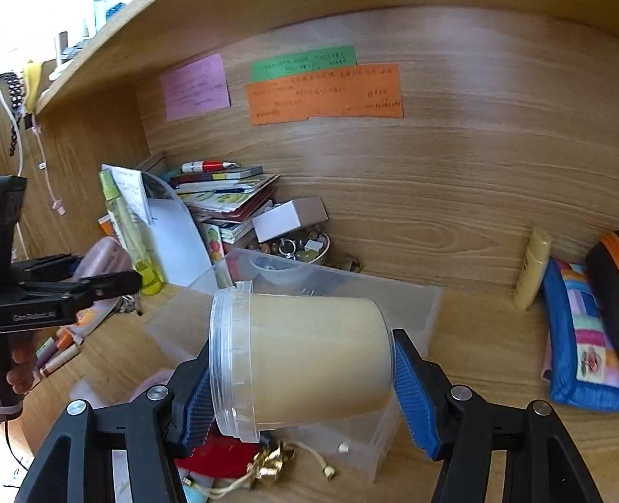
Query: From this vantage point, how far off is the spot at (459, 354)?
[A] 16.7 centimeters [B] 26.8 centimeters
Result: [B] 26.8 centimeters
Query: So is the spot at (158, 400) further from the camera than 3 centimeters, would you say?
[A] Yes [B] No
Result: [A] Yes
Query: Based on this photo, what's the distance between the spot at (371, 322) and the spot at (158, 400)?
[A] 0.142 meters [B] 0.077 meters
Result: [B] 0.077 meters
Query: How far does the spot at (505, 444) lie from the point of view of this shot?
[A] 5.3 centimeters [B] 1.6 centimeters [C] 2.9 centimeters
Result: [A] 5.3 centimeters
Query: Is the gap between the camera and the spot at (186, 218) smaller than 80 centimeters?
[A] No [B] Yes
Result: [B] Yes
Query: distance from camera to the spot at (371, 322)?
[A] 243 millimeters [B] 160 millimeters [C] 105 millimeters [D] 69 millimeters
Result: [C] 105 millimeters
